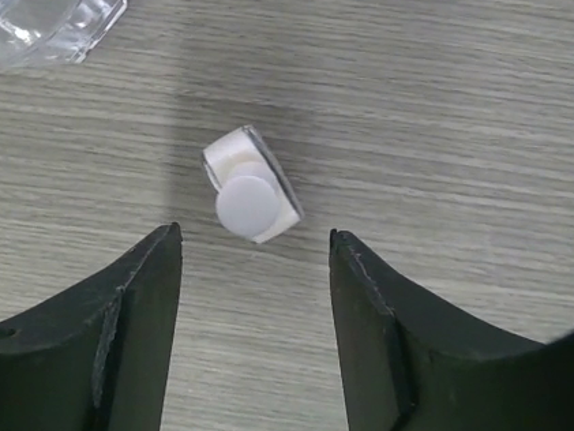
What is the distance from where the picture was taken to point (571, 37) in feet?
0.626

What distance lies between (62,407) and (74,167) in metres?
0.142

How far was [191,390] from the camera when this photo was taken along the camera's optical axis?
0.681 ft

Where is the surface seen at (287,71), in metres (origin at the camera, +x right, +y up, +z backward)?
(0.000, 0.051, -0.188)

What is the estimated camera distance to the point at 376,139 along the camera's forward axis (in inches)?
7.64

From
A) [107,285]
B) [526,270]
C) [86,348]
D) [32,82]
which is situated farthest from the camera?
[526,270]

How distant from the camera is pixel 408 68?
0.623 feet

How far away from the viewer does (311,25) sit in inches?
7.31

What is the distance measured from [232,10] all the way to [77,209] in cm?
9.2

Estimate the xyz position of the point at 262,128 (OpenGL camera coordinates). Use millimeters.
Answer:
(-9, 31, -191)

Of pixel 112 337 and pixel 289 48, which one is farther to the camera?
pixel 289 48

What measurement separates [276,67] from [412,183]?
65mm

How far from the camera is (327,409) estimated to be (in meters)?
0.212

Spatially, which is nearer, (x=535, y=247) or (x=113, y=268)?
(x=113, y=268)

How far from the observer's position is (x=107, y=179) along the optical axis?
192 millimetres

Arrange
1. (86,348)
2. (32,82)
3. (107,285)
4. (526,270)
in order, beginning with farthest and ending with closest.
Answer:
1. (526,270)
2. (32,82)
3. (107,285)
4. (86,348)

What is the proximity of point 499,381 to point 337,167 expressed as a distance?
0.494 feet

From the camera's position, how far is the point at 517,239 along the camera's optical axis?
0.666 feet

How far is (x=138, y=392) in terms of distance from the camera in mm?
102

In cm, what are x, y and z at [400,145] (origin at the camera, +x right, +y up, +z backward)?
(4.1, 2.6, -19.5)

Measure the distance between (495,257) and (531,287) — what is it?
0.018m

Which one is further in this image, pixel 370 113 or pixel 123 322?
pixel 370 113

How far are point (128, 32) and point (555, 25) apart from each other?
0.501 ft
